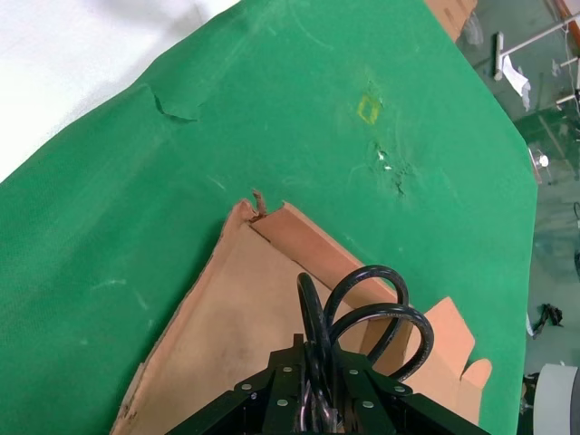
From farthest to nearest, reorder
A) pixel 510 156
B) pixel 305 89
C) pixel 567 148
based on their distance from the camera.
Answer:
1. pixel 567 148
2. pixel 510 156
3. pixel 305 89

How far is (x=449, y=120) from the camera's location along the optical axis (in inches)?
22.49

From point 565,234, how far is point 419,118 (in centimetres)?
334.0

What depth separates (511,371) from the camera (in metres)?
0.524

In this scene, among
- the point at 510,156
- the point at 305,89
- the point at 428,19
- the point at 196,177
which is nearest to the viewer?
the point at 196,177

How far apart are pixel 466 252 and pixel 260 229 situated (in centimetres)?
35.8

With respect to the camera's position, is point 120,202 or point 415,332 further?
point 415,332

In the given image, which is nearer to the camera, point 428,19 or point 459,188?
point 459,188

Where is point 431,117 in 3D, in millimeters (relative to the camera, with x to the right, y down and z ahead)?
(214, -157, 541)

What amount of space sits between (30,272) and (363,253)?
0.999ft

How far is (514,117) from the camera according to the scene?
2928mm

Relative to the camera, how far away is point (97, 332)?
0.768 ft

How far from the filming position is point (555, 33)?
3.889 m

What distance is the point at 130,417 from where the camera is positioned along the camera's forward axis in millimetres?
201

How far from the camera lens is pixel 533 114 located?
3.158 metres

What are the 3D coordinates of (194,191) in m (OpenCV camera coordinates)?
(-0.081, -0.023, 0.296)

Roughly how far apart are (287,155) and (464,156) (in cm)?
35.8

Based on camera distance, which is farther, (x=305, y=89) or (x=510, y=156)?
(x=510, y=156)

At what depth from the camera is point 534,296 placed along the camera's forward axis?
247.1 cm

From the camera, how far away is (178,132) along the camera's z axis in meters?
0.280

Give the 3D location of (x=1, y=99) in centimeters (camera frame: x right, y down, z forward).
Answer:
(-19.6, -8.1, 23.6)

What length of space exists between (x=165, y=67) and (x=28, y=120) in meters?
0.105

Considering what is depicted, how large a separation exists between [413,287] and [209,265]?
283 mm
